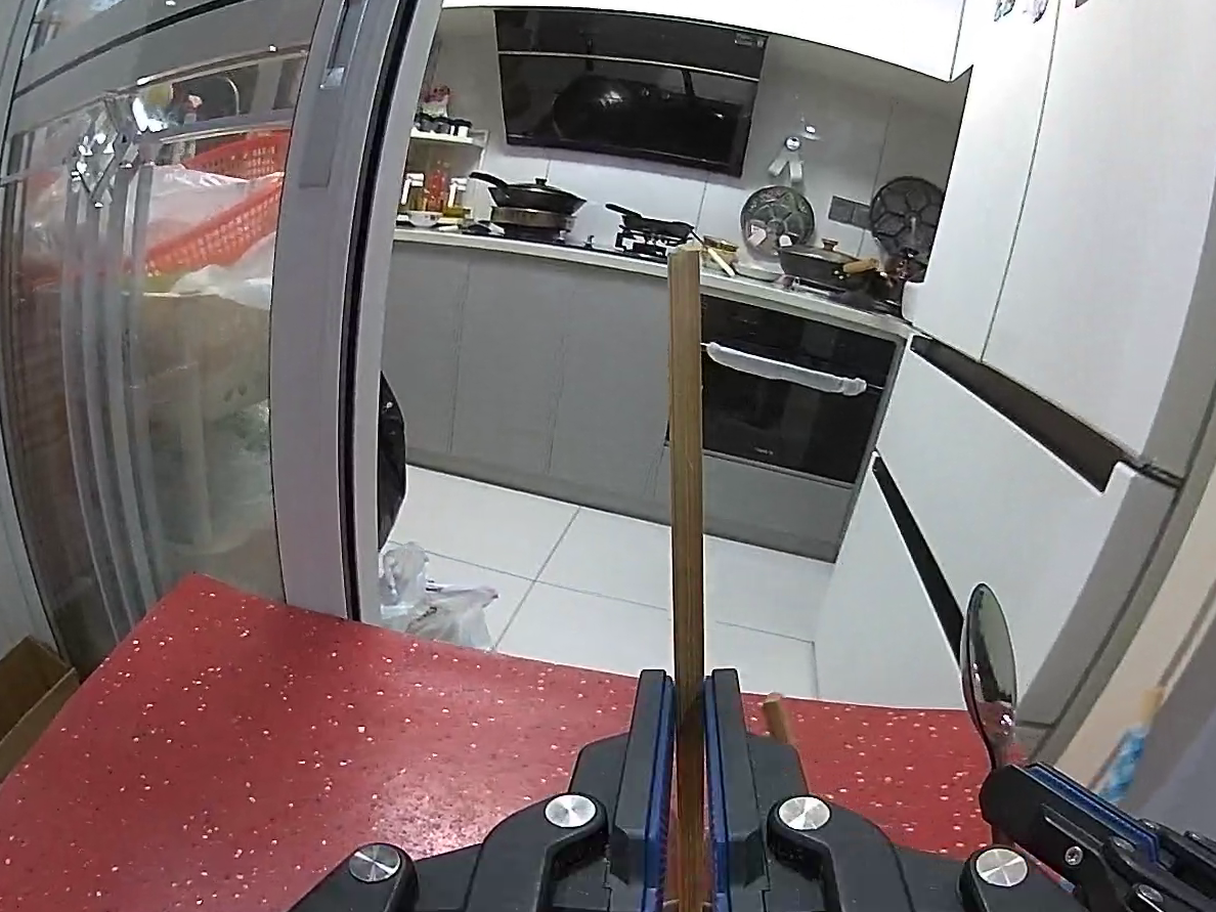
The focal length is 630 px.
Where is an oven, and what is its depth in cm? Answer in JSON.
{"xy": [794, 391], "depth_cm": 177.6}
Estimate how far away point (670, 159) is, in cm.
194.6
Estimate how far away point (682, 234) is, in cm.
186.2
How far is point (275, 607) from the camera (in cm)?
44.6
